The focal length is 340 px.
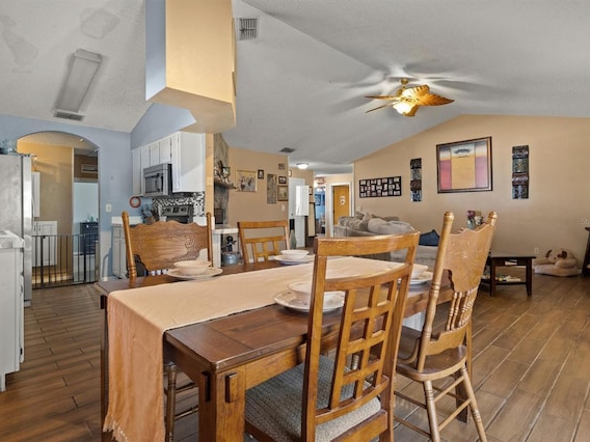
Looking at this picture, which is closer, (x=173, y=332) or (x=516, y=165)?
(x=173, y=332)

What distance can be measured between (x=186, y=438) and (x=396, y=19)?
330 cm

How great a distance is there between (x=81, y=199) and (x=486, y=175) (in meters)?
8.15

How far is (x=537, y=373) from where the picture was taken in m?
2.20

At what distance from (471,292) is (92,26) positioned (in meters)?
3.76

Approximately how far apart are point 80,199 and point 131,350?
6889 millimetres

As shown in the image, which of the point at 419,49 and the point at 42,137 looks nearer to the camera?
the point at 419,49

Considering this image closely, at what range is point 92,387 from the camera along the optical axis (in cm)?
198

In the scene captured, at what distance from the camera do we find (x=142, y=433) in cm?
102

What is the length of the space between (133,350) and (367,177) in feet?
26.8

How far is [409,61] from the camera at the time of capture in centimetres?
400

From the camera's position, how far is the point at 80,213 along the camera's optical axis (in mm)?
6687

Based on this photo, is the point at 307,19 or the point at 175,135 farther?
the point at 175,135

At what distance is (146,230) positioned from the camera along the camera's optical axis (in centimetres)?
172

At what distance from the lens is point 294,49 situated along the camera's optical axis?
380 centimetres

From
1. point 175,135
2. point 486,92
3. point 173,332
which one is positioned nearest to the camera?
point 173,332

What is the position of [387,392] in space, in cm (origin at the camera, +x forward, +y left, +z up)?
(109, -30, -55)

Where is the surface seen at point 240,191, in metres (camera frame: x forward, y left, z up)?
(6.87, 1.12, 0.61)

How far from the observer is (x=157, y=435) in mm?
958

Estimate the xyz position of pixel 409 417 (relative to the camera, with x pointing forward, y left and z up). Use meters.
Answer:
(1.74, -0.59, -1.01)

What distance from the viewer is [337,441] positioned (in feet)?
3.09

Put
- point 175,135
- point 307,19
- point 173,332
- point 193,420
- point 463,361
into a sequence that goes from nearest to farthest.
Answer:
point 173,332, point 463,361, point 193,420, point 307,19, point 175,135

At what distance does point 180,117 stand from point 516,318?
13.8ft
